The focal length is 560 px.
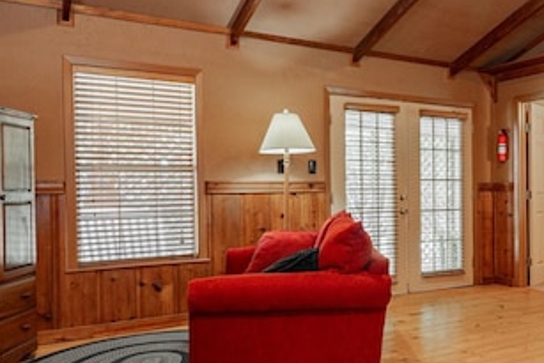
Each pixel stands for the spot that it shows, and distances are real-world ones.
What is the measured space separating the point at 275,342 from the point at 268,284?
1.04 feet

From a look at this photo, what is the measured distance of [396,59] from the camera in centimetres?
590

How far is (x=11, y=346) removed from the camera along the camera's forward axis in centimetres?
388

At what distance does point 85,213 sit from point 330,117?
2331mm

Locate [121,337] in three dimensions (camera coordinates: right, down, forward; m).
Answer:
(-1.11, 1.20, 4.57)

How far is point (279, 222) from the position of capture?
17.5ft

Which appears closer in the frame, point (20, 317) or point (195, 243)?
point (20, 317)

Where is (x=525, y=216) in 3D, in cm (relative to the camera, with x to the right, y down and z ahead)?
(282, 39, 587)

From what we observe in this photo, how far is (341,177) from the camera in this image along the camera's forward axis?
220 inches

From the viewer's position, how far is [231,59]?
5.24m

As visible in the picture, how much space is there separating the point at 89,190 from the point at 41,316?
1004 millimetres

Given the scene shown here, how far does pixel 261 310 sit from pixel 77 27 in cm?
305

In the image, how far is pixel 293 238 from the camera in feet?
12.5

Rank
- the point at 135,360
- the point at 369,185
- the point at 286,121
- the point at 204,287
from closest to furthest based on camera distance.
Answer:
the point at 204,287
the point at 135,360
the point at 286,121
the point at 369,185

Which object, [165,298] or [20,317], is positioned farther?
[165,298]

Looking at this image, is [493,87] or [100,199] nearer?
[100,199]

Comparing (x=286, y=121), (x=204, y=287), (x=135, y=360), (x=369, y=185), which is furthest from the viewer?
(x=369, y=185)

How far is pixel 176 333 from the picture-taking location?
4594mm

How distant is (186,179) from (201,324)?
2378mm

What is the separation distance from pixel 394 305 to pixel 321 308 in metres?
2.71

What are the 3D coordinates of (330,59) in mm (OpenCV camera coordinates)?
(601, -1215, 5633)

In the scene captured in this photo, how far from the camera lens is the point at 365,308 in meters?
2.81

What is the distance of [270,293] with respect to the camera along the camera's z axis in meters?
2.76
